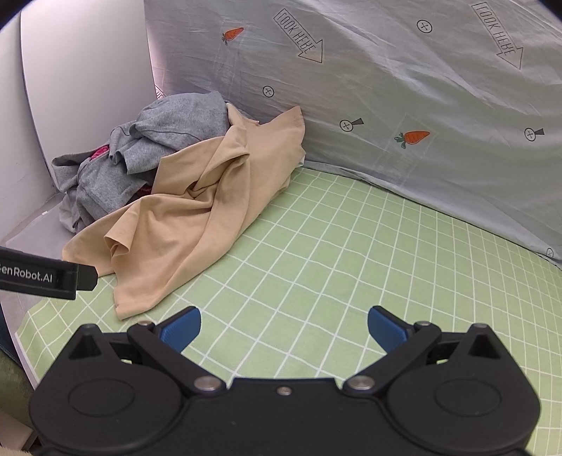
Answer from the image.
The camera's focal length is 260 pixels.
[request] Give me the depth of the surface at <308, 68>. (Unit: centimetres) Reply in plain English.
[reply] The surface at <308, 68> appears at a camera distance of 43.5 centimetres.
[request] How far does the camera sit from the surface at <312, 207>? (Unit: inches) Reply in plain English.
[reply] Relative to the camera, the surface at <312, 207> sits at a depth of 18.1 inches.
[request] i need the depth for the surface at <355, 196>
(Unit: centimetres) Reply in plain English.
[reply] The distance between the lens and the surface at <355, 196> is 49.3 centimetres.
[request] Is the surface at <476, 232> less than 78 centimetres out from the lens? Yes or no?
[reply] yes
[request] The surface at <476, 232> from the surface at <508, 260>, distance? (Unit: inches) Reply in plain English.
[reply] As the crow flies, the surface at <476, 232> to the surface at <508, 260> is 3.7 inches.
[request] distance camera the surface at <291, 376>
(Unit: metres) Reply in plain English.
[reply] The distance between the lens and the surface at <291, 376> is 0.247 metres.
